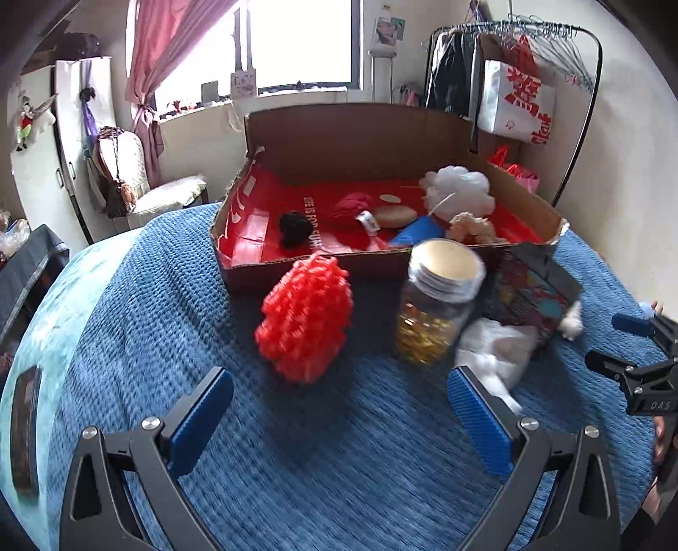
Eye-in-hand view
the red knit ball @ x=309, y=307 camera range	5.4 inches
the black yarn ball @ x=295, y=226 camera range	9.4 inches
the cardboard box @ x=337, y=142 camera range	13.3 inches
